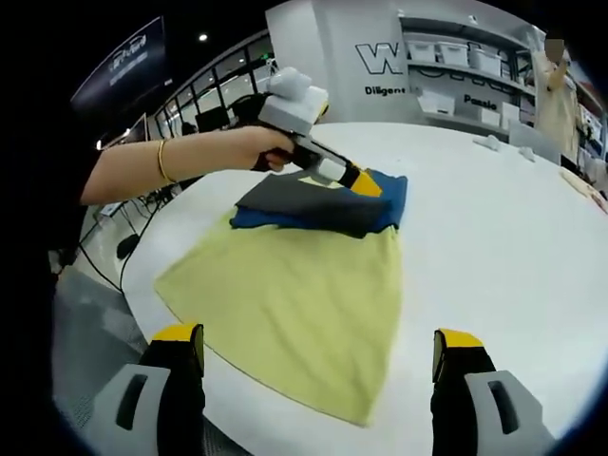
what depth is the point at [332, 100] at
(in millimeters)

2175

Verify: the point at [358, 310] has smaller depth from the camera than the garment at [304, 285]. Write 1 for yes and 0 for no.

1

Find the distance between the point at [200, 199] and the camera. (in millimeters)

511

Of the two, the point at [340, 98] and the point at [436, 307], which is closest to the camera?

point at [436, 307]

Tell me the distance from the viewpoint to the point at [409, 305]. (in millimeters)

180

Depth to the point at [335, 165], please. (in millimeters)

220

